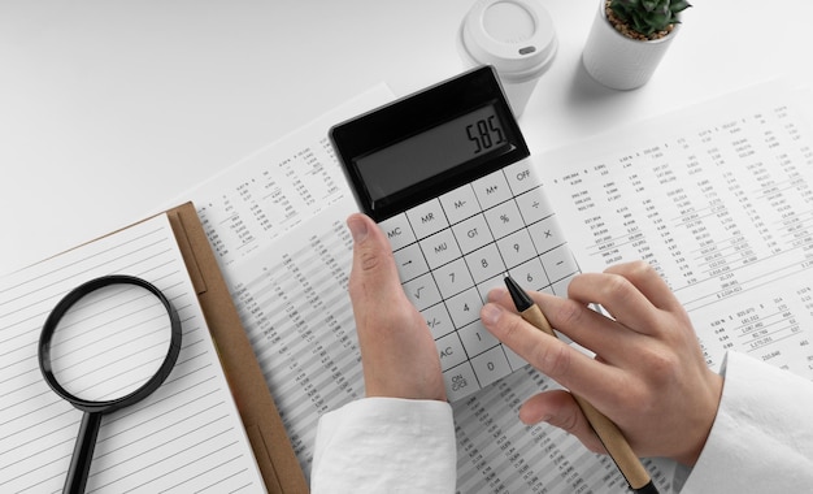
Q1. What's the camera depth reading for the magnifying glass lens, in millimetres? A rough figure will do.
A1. 512 mm

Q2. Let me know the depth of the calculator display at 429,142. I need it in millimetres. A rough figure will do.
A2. 491 mm

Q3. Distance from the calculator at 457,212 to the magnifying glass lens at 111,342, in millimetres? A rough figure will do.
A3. 218 mm

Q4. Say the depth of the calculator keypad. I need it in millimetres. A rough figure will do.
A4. 492 mm

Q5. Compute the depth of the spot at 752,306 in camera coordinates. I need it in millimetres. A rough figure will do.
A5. 530 mm

